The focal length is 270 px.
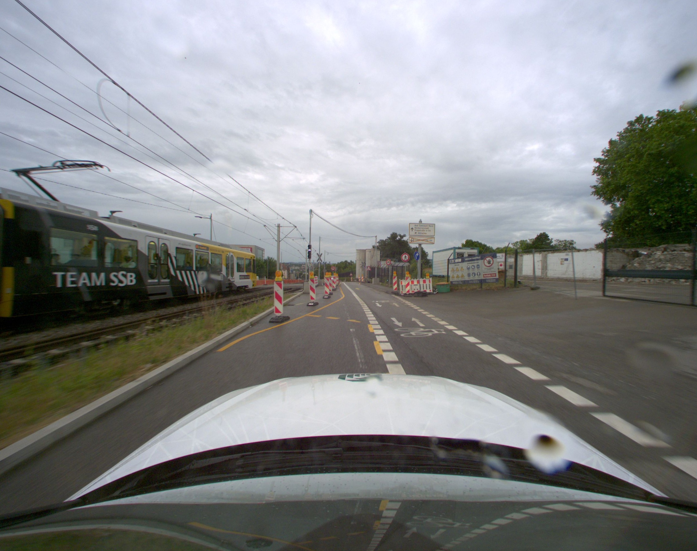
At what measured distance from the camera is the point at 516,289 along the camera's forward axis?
13.6m

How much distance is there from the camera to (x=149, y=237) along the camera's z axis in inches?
465

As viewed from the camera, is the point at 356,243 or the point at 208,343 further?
the point at 356,243

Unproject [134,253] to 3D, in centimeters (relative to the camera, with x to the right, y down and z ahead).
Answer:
(-880, -92, 1133)

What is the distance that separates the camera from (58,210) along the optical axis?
8.53 metres

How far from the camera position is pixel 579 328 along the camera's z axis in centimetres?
642

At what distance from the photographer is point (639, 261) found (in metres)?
19.1

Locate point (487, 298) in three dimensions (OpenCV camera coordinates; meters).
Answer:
(6.57, 1.06, 12.37)

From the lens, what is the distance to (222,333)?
6354mm

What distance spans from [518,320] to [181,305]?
50.6 ft

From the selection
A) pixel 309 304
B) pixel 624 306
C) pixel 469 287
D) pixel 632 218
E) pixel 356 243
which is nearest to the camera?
pixel 624 306

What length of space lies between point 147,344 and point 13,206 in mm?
6419

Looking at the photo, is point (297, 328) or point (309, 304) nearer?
point (297, 328)

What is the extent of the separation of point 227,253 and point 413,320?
15.6 metres

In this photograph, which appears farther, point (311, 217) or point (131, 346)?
point (311, 217)

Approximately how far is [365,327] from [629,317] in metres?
6.96

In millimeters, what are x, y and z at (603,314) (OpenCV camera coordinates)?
(7263, 1094, 7377)

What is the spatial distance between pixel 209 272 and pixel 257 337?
12200mm

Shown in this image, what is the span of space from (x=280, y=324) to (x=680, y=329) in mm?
9586

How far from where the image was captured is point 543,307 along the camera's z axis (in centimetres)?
910

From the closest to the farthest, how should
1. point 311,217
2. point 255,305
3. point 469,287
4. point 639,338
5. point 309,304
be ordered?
point 639,338 < point 255,305 < point 309,304 < point 469,287 < point 311,217

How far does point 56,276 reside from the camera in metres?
8.19

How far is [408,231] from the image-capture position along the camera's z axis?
1882 cm
